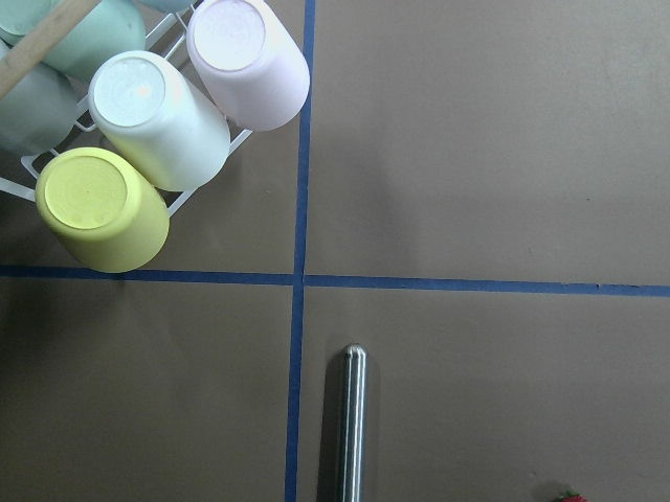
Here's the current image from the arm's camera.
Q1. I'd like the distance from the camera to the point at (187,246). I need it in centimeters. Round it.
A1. 43 centimeters

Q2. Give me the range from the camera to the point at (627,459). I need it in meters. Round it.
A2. 0.41 meters

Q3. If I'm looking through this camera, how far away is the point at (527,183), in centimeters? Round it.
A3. 44 centimeters

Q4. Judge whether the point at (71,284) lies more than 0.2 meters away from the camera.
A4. yes

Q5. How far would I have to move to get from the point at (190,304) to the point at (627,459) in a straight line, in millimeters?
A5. 399 millimeters

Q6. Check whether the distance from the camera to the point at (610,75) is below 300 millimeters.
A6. no

